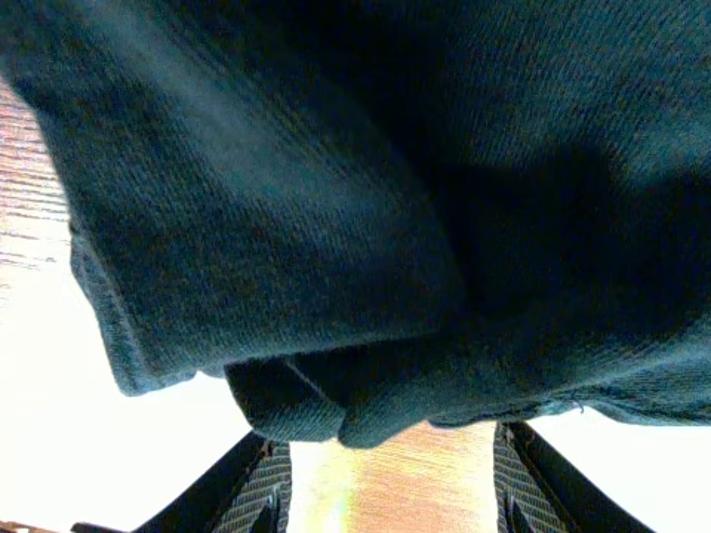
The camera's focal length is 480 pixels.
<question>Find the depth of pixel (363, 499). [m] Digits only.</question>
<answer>0.207</answer>
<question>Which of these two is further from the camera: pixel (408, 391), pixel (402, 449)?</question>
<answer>pixel (402, 449)</answer>
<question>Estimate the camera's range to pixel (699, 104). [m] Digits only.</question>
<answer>0.062</answer>
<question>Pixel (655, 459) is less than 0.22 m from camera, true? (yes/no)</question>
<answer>yes</answer>
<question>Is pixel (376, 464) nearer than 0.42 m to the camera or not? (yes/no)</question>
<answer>yes</answer>
